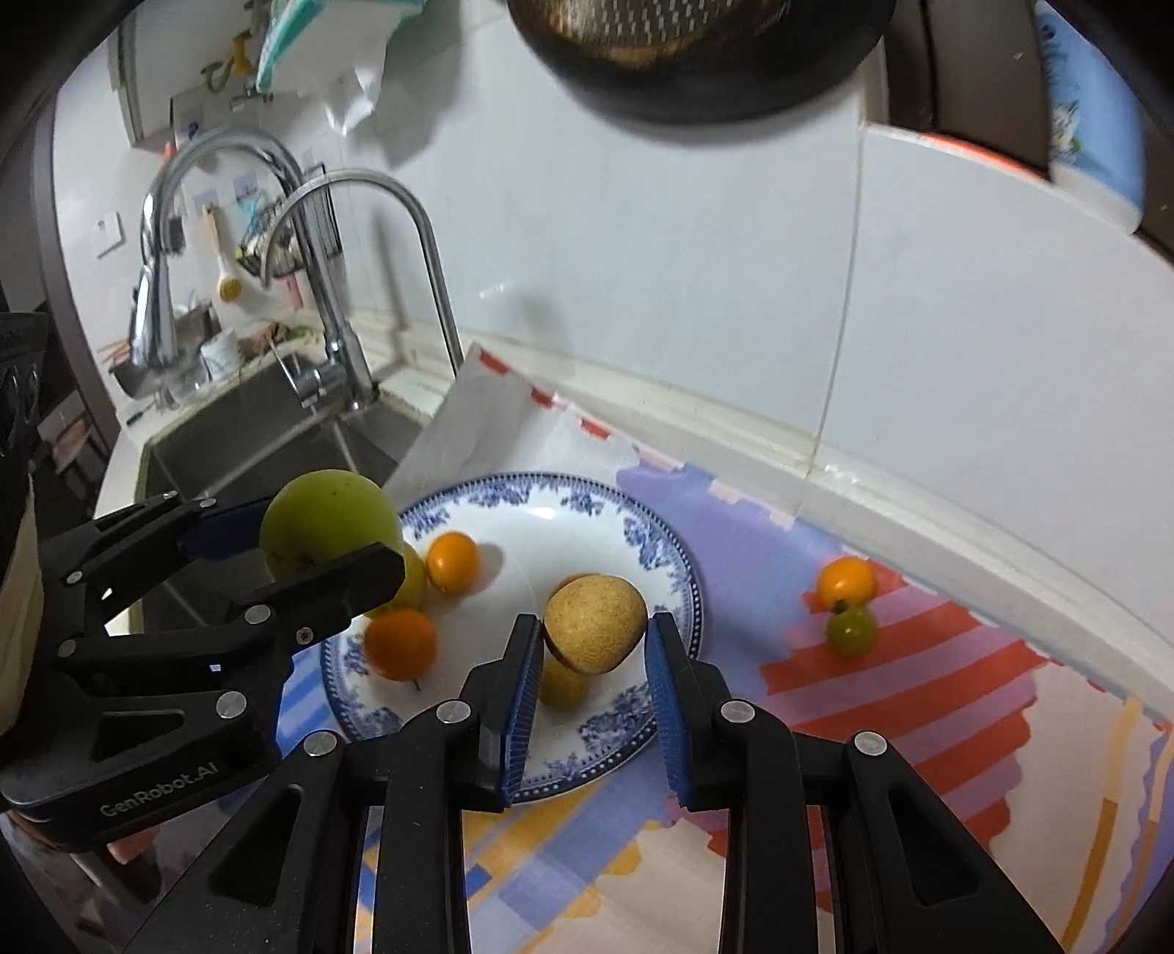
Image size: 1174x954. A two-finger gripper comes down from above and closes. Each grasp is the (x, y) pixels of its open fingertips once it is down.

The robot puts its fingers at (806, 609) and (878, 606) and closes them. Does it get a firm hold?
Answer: Yes

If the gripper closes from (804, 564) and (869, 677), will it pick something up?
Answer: Yes

